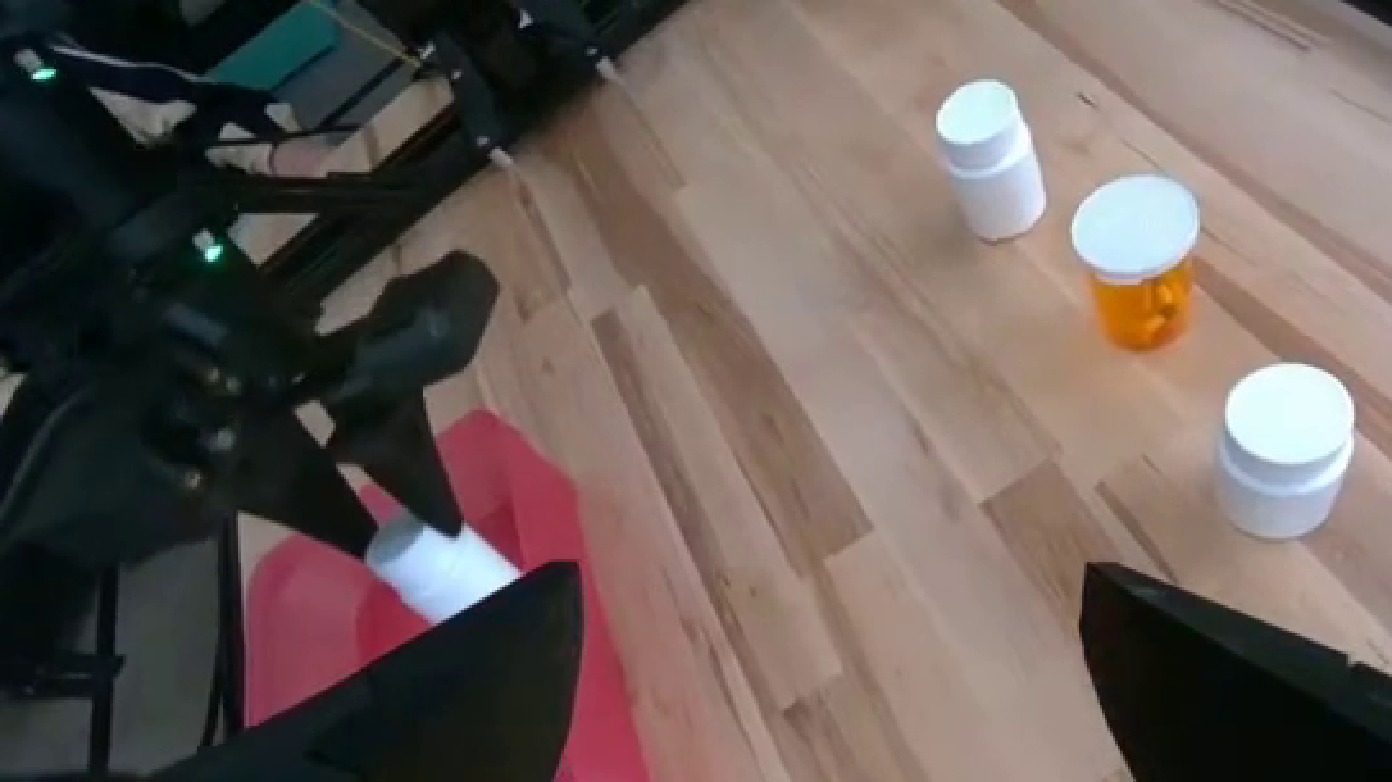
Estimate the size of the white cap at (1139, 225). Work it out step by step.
True span ≈ 4.5 cm
Edge pixels: (1081, 255), (1193, 199)
Apparent span = √((1193 − 1081)² + (255 − 199)²) = 125 px
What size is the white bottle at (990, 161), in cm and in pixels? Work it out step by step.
True span ≈ 7.7 cm
Edge pixels: (965, 84), (1015, 235)
Apparent span = √((1015 − 965)² + (235 − 84)²) = 159 px
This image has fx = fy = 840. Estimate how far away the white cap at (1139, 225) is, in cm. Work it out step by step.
Depth = focal length × true span / apparent span = 840 × 4.5 / 125 = 30.2 cm
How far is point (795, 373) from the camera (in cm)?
44.3
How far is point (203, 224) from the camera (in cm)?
26.5
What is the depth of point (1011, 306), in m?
0.401
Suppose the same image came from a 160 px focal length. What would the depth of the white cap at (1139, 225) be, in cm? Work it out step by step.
Depth = focal length × true span / apparent span = 160 × 4.5 / 125 = 5.8 cm
